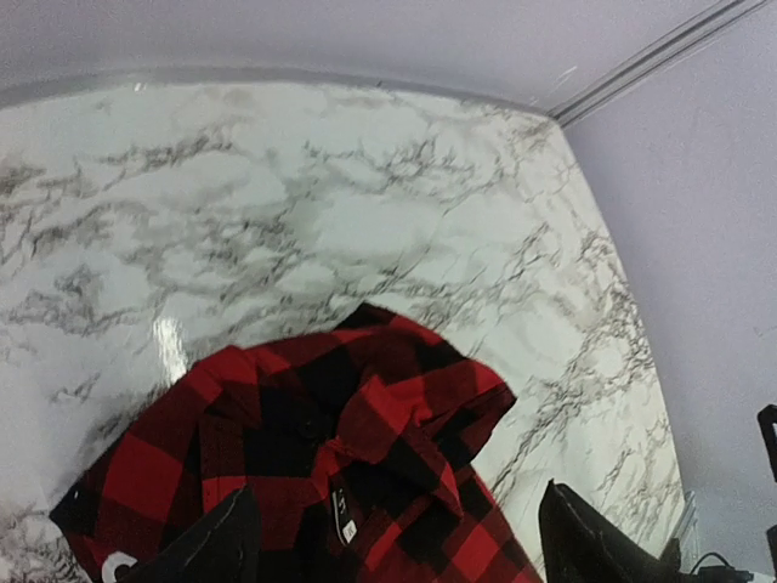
[request] What's the distance from the claw tips to the red-and-black checked flannel shirt at pixel (368, 409) (cm)? Answer in a sentence.
[reply] The distance from the fingertips to the red-and-black checked flannel shirt at pixel (368, 409) is 14.2 centimetres.
